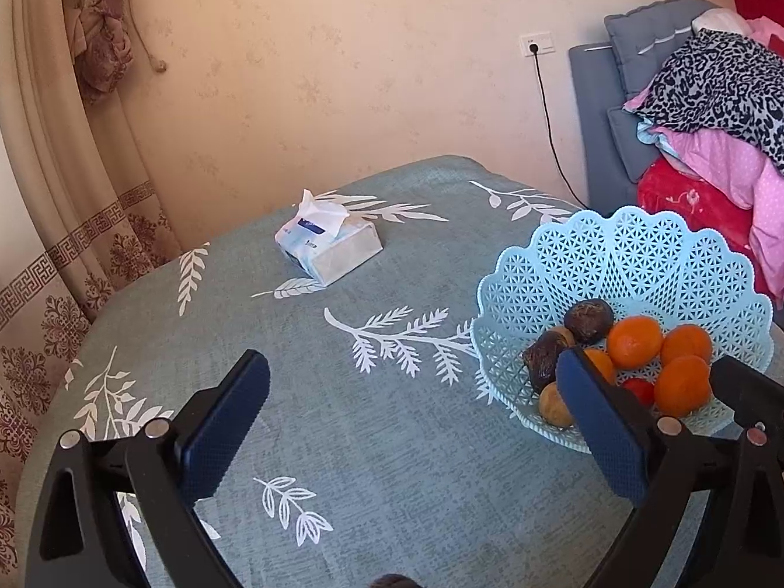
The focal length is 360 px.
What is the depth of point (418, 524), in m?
0.166
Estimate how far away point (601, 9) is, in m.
1.264
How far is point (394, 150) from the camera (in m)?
1.228
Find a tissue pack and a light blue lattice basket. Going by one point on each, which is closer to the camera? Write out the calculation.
Tissue pack: pixel (327, 239), depth ≈ 40.5 cm
Light blue lattice basket: pixel (644, 262), depth ≈ 26.1 cm
Compare the depths: 26.1 < 40.5
Closer to the camera: light blue lattice basket
